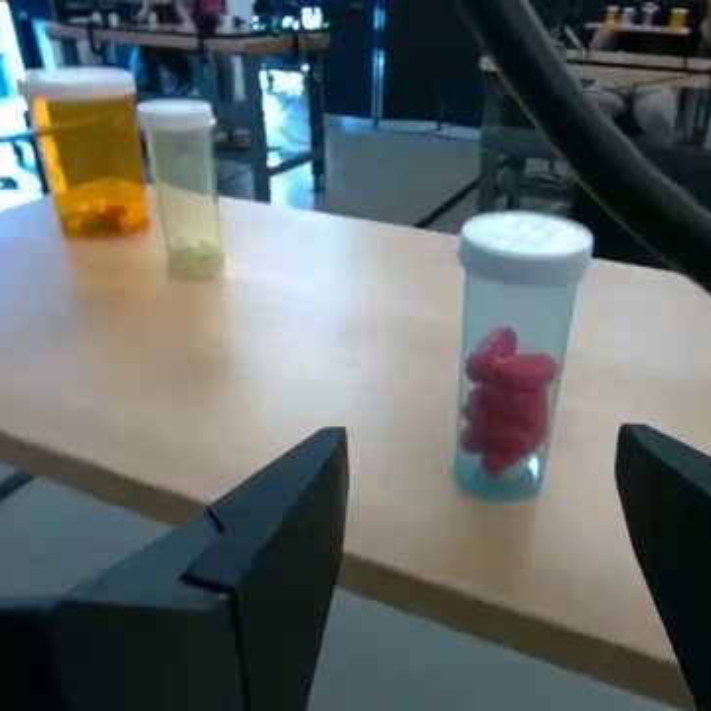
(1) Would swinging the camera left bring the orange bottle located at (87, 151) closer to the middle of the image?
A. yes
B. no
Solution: A.
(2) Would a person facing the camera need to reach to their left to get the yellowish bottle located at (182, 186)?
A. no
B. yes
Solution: A.
